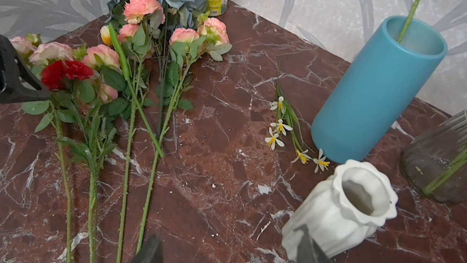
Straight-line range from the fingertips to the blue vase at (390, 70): 0.279 meters.
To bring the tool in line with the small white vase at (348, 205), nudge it right.
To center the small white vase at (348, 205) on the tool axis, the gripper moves 0.094 meters to the right and 0.068 meters down.
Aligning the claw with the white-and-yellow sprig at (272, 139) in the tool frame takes 0.072 meters to the right and 0.156 meters down.
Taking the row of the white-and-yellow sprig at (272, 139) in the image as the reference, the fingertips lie below it.
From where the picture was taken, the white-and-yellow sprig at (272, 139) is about 0.430 meters away.
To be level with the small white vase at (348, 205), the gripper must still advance 0.082 meters.
